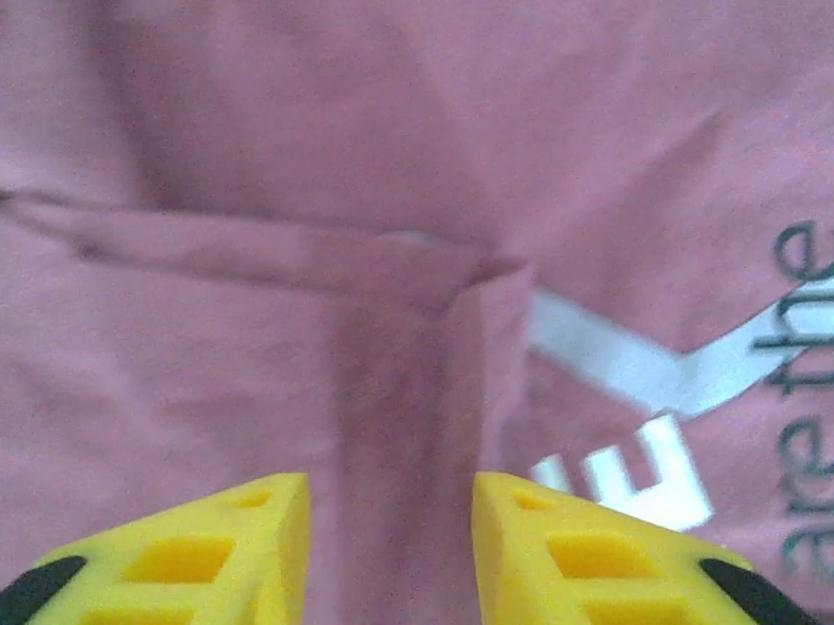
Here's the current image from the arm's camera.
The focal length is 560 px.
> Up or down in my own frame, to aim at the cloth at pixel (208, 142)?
up
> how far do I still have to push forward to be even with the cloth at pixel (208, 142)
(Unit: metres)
0.070 meters
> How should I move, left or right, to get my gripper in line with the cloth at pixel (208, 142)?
left
